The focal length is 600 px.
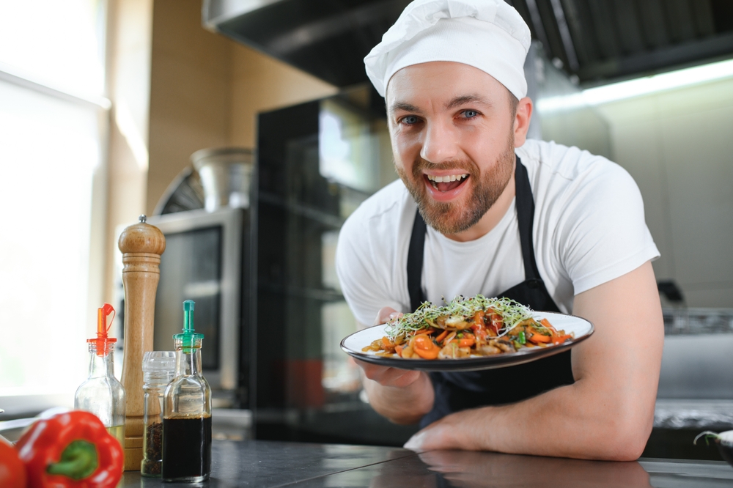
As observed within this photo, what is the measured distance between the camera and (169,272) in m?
2.84

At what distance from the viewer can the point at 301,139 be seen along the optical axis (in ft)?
8.23

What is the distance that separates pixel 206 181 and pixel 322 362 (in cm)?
112

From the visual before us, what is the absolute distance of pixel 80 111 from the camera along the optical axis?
11.9ft

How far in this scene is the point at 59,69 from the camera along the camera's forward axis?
11.7 feet

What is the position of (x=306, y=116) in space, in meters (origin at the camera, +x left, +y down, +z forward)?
(0.25, -0.53, 2.51)

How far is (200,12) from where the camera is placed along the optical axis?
4.12m

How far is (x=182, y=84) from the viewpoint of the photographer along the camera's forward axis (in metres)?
3.90

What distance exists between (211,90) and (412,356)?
147 inches

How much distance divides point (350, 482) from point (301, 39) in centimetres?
213

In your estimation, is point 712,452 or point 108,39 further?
point 108,39

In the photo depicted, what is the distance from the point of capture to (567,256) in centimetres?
113

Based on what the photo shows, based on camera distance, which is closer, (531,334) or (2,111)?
(531,334)

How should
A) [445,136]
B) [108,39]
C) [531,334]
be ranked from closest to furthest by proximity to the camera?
[531,334] → [445,136] → [108,39]

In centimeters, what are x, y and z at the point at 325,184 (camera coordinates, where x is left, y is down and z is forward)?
(17, -24, 243)

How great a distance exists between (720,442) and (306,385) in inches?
73.7

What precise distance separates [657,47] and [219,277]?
80.1 inches

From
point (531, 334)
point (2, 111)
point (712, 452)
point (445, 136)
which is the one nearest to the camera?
point (531, 334)

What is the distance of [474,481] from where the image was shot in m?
0.74

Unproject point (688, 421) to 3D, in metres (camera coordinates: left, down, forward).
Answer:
(-0.90, 0.50, 1.69)

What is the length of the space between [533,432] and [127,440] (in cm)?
64

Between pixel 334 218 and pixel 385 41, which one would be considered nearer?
pixel 385 41

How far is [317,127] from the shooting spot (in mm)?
2480
